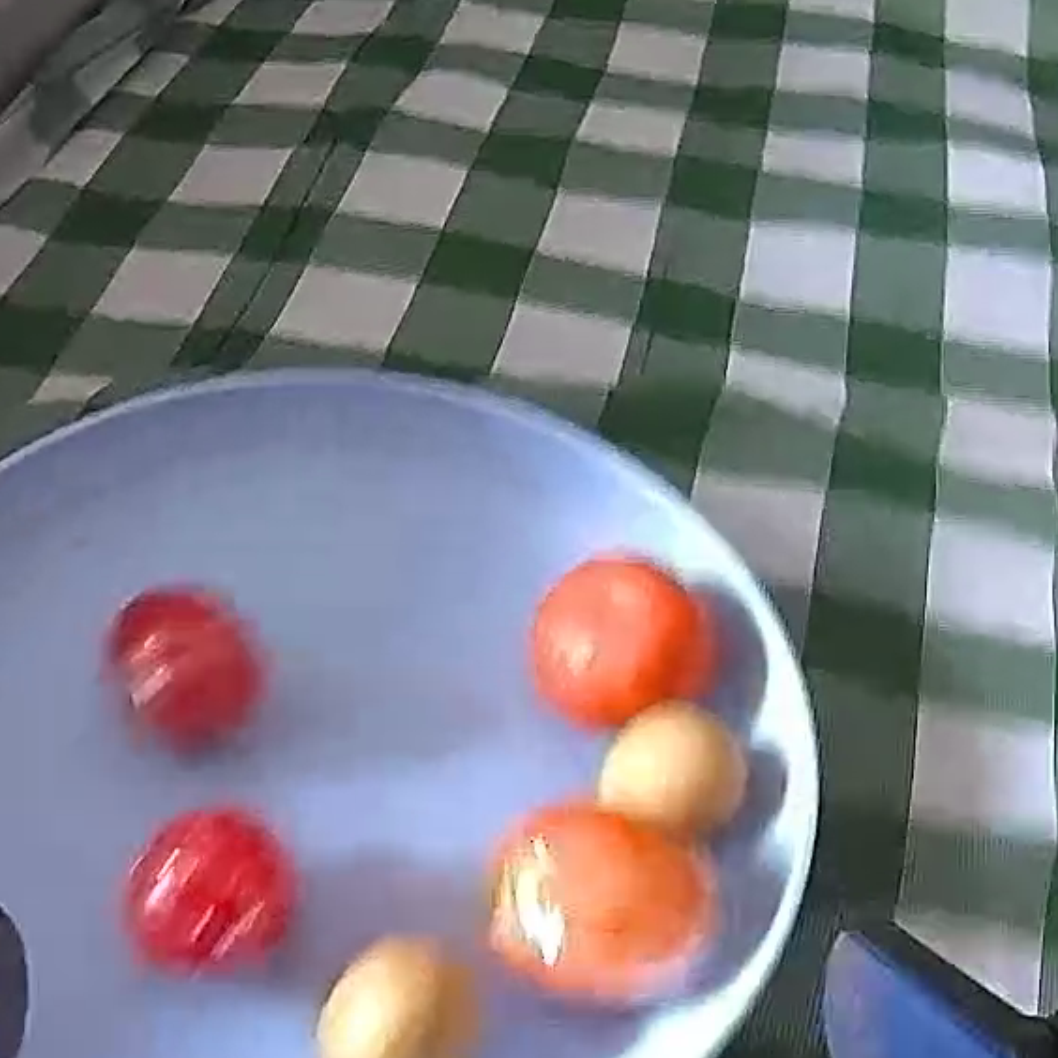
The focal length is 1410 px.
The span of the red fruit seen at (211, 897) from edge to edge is 0.030 meters.
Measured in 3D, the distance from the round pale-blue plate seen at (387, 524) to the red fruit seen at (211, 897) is 0.107 meters.
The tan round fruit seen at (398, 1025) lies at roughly 0.225 meters from the camera.
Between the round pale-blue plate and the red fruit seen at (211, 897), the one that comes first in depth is the red fruit.
